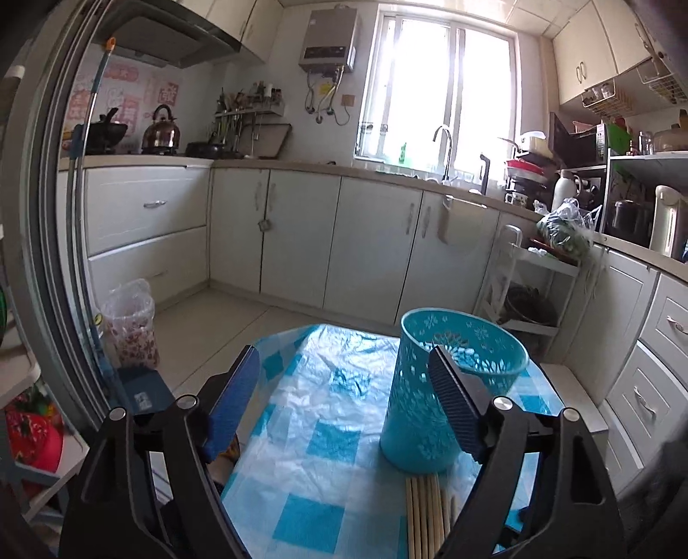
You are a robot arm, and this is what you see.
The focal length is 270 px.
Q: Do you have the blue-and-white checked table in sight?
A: Yes
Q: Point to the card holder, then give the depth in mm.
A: The camera can't see the card holder from here.
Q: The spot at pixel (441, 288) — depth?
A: 1156 mm
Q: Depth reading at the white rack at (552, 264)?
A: 757 mm
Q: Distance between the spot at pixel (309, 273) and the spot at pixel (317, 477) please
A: 1118 mm
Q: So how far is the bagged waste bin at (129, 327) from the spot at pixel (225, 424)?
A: 874 mm
